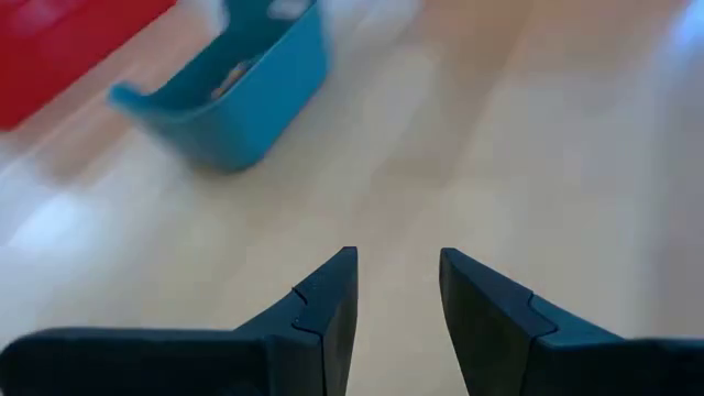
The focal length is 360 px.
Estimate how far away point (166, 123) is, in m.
0.199
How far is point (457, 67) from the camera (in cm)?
27.0
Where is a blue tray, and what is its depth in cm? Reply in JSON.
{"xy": [223, 131], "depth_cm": 21.2}
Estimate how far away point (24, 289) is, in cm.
22.8
